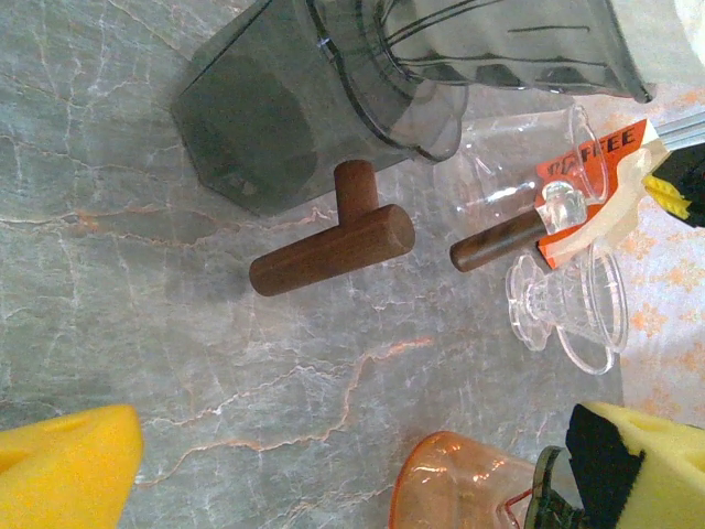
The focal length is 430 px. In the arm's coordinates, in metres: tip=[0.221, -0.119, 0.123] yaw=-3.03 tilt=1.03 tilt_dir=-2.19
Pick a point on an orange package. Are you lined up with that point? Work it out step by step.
Orange package: pixel (590, 153)
Spot straight below the gripper: (139, 402)
Error right in the image ≈ 0.281 m
Error up in the image ≈ 0.175 m
Image right, in the arm's axes = (cos(yaw), sin(yaw)) = (cos(-3.03), sin(-3.03)) = (-0.994, -0.111)
Image up, in the arm's axes = (-sin(yaw), cos(yaw)) = (0.111, -0.994)
Move = error right · image right + error up · image up = 0.281 · (-0.994, -0.111) + 0.175 · (0.111, -0.994) = (-0.260, -0.205) m
Goal = tip + move = (0.221, -0.119) + (-0.260, -0.205) = (-0.039, -0.324) m
Length of the move = √((-0.260)² + (-0.205)²) = 0.331 m
Lined up (within 0.02 m)? 0.331 ≥ 0.02, so no
